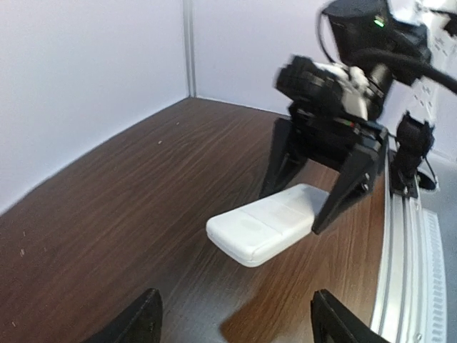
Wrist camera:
The small white rectangular remote control at 253,232 sits 0.07 meters from the gripper's fingertips.
